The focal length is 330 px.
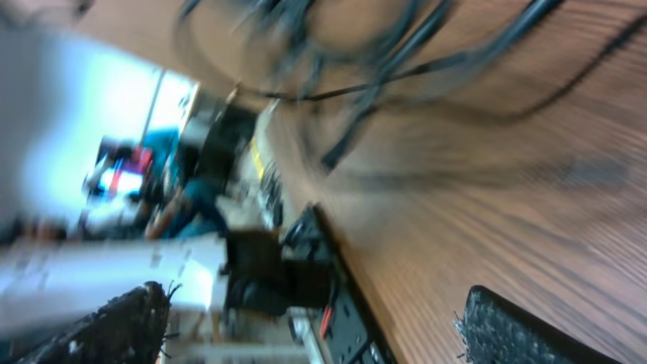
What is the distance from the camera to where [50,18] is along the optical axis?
64.4cm

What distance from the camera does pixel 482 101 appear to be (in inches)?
13.00

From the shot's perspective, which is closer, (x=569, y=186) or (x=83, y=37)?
(x=569, y=186)

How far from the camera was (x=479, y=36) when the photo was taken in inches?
13.89

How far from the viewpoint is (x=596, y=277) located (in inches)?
8.67

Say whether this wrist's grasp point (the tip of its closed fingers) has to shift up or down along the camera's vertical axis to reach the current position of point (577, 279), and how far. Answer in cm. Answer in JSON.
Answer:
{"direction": "down", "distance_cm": 3.5}

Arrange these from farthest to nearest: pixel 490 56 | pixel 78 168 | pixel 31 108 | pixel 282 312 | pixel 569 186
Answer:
1. pixel 78 168
2. pixel 31 108
3. pixel 282 312
4. pixel 490 56
5. pixel 569 186

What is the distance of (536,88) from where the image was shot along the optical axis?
0.286m

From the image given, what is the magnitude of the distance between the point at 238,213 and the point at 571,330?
3.092m

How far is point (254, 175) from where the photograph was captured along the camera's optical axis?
3.561 metres

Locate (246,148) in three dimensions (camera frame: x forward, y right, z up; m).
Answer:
(3.897, -0.886, 0.382)

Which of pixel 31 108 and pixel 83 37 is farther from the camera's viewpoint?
pixel 31 108

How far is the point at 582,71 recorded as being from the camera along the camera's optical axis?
25.8cm

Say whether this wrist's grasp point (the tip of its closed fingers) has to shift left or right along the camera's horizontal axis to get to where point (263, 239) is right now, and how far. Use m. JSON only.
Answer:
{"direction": "left", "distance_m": 0.066}

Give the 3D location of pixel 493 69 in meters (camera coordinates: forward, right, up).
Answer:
(0.328, 0.174, 0.112)

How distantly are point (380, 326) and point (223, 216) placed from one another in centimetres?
180.8

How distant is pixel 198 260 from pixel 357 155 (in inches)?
10.62

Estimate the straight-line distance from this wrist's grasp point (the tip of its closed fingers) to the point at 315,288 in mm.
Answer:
319

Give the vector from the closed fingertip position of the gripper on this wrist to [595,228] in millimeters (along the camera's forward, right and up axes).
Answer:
(132, 193, 1)

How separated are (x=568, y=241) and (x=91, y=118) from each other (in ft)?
13.940

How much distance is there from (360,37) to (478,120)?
0.325 metres

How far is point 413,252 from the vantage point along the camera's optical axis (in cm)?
35.8

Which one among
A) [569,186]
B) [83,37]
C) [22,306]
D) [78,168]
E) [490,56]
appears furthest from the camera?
[78,168]

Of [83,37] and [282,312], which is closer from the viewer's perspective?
[282,312]

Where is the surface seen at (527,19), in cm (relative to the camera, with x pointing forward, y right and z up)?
(31.0, 19.7, 15.3)

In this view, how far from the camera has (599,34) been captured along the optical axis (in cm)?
25.5

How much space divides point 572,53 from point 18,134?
4.563 m
